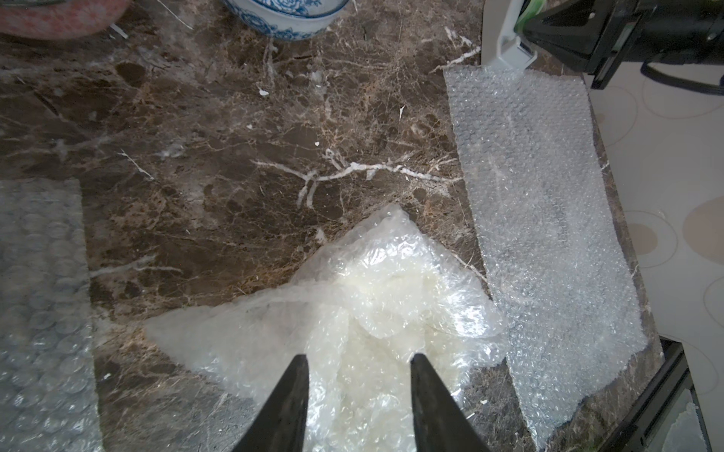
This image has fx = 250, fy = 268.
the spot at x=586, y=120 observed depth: 0.403 m.
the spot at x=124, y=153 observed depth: 0.168 m.
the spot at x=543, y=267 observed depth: 0.320 m.
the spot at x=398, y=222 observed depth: 0.147 m.
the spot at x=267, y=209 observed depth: 0.200 m.
